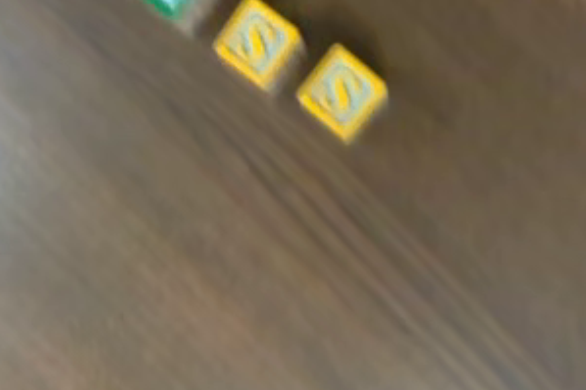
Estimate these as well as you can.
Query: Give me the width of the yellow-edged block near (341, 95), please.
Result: Approx. 3.3 centimeters
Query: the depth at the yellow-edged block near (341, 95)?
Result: Approx. 29.4 centimeters
